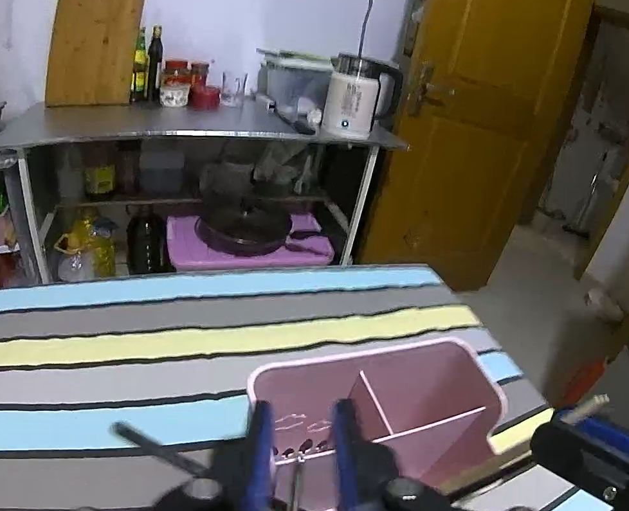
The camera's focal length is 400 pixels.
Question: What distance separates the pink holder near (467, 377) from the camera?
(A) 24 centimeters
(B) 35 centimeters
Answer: A

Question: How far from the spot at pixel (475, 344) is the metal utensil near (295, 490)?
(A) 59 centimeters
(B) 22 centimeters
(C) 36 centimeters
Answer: C

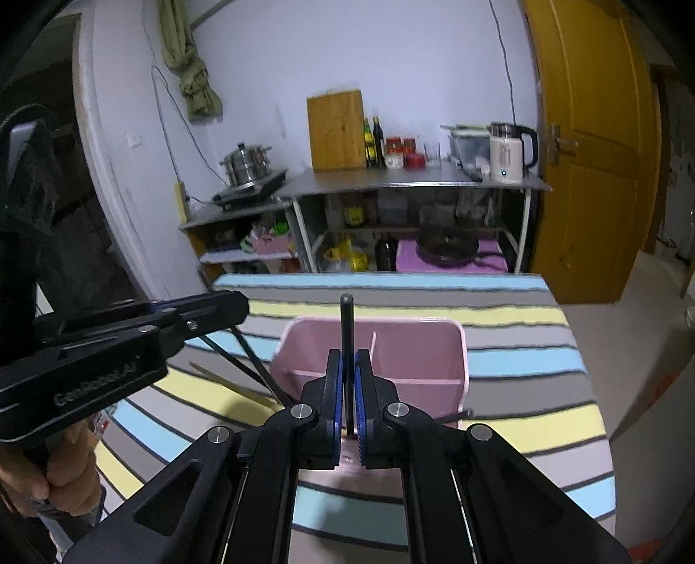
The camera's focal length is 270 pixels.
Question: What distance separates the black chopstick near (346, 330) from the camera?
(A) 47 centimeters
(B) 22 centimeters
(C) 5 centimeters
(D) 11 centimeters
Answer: D

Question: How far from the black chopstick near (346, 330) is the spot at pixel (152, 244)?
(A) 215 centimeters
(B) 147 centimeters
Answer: B

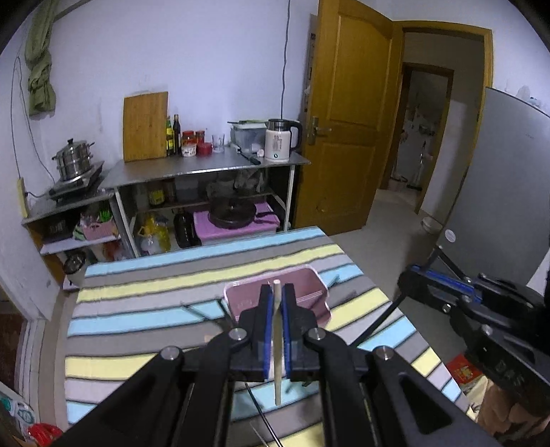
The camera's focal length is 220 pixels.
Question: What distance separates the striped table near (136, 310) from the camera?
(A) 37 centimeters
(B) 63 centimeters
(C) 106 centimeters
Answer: A

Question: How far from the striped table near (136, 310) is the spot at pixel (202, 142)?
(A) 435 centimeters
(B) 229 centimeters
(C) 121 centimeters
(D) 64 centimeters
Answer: C

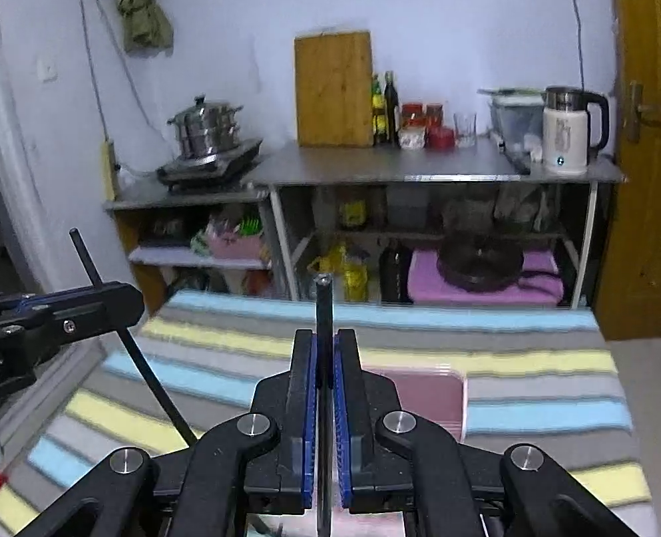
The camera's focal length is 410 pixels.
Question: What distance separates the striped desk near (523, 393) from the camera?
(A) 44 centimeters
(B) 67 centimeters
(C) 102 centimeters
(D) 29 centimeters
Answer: A

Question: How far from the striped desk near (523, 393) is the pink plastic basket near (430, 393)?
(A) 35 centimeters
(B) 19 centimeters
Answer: B

